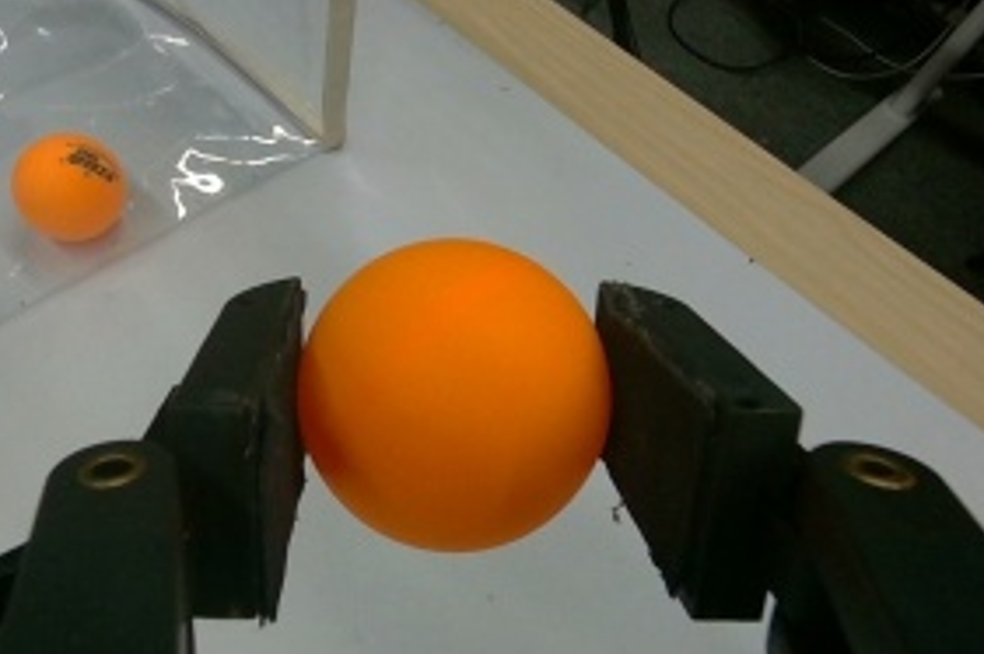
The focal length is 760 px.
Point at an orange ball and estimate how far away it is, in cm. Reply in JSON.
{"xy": [71, 190], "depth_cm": 27.0}
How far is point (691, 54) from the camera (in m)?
1.472
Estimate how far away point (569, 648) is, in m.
0.236
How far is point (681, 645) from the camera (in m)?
0.240
